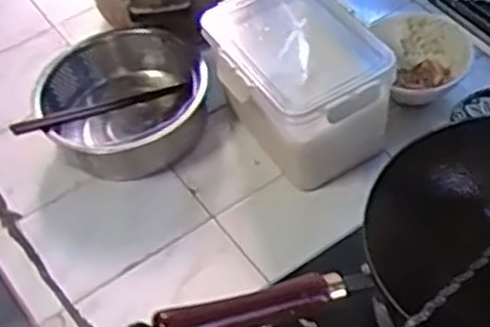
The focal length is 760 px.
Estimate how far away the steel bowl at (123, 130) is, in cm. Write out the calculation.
Opposite edges: (32, 104), (206, 104)
Actual size ≈ 22.0 cm
Apparent size = 206 - 32 = 174 px
Distance = focal length × actual size / apparent size = 760 × 22.0 / 174 = 96.1 cm
